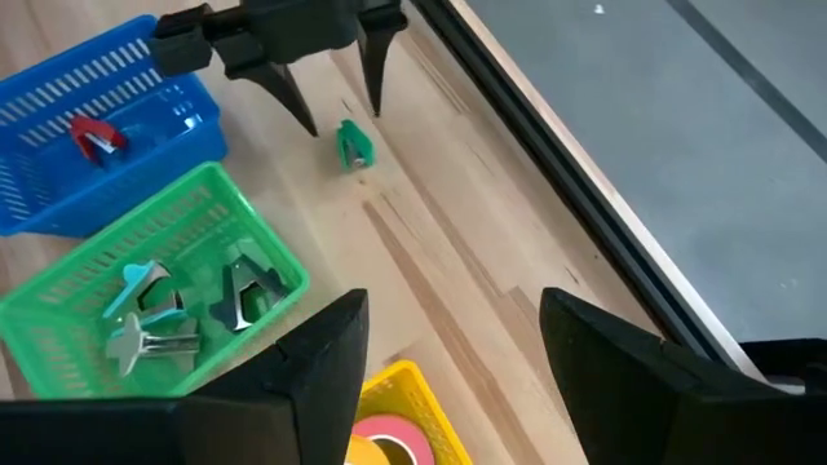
Q1. Should the hand be moved left or right to match up with the red stapler seen at x=94, y=137?
A1. Left

Q2. How far forward must the end effector still travel before its fingertips draw level with the red stapler seen at x=94, y=137?
A2. 23.2 cm

